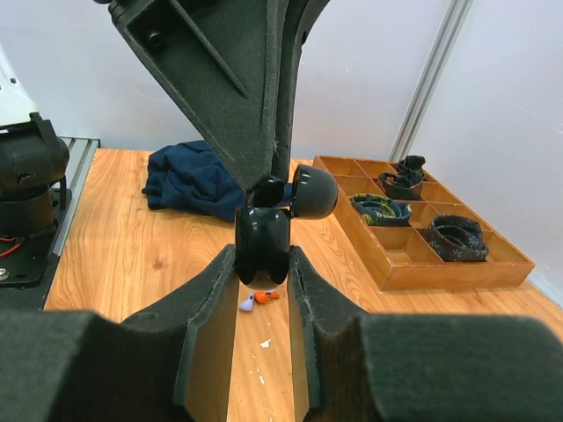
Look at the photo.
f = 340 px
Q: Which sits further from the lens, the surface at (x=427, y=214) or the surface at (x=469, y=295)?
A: The surface at (x=427, y=214)
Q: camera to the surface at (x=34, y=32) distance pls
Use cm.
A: 57.6 cm
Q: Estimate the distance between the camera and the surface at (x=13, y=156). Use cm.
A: 35.2 cm
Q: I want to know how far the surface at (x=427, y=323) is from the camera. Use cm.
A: 3.4 cm
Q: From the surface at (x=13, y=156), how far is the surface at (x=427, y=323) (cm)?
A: 43.6 cm
